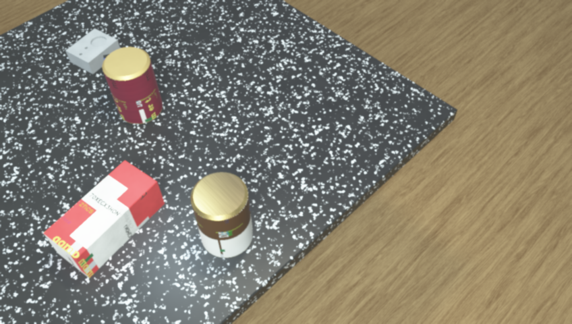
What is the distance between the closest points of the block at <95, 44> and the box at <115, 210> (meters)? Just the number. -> 0.265
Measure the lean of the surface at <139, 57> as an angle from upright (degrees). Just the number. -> 90
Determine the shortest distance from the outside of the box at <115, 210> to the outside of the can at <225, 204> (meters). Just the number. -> 0.075
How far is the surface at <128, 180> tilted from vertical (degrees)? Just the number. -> 90
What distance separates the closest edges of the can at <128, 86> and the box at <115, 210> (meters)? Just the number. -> 0.117
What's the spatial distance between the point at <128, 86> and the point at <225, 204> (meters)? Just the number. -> 0.282
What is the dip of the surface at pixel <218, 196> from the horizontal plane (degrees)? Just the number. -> 0
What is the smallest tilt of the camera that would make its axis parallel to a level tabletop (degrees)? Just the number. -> 53
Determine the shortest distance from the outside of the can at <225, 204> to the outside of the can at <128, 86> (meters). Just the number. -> 0.222
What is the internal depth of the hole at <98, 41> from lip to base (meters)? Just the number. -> 0.004
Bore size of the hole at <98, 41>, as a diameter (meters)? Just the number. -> 0.029
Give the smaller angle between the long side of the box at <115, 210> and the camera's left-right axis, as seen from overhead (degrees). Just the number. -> 54
